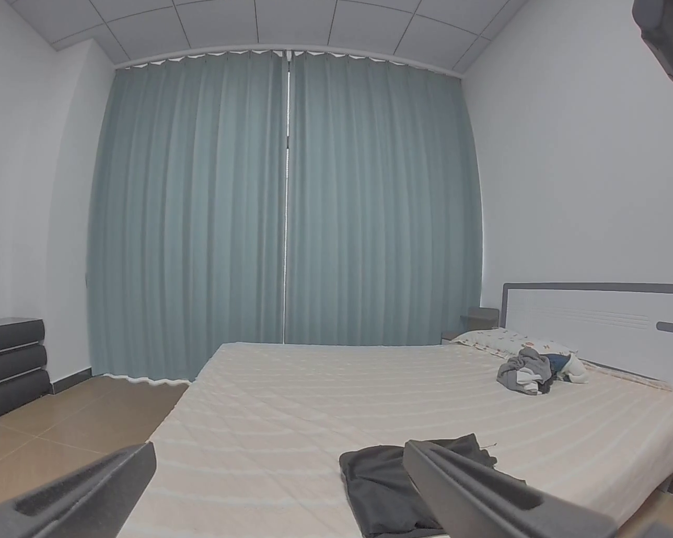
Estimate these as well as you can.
estimated depth of pixel [370, 116]: 2.2 m.
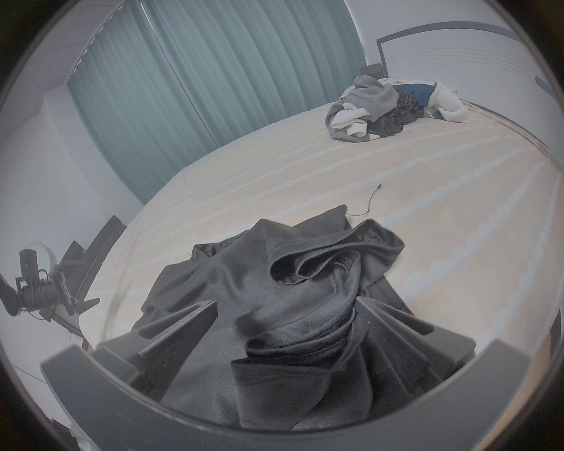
estimated depth of pixel [300, 203]: 0.2 m.
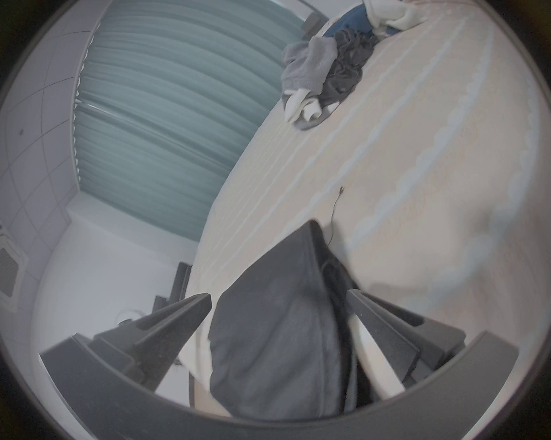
estimated depth of pixel [210, 199]: 1.9 m.
